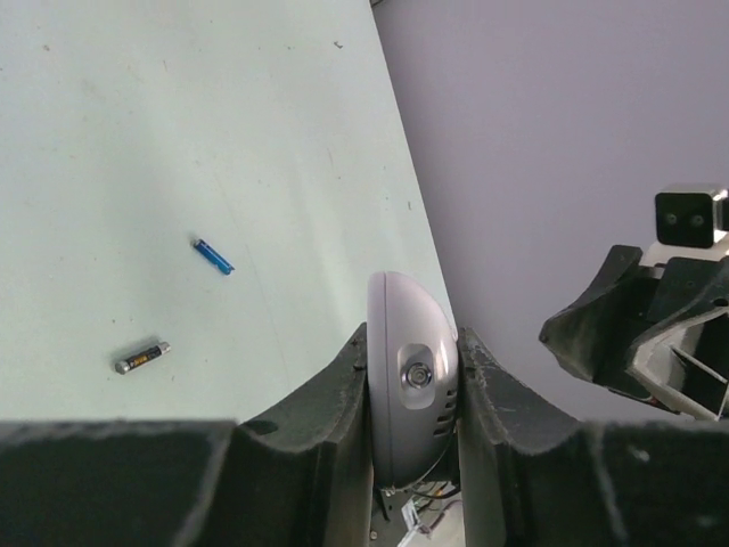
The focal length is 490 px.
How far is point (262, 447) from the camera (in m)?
0.04
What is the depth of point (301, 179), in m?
0.61
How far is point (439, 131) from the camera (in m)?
0.93
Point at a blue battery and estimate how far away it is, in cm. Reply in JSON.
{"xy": [203, 247], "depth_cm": 45.6}
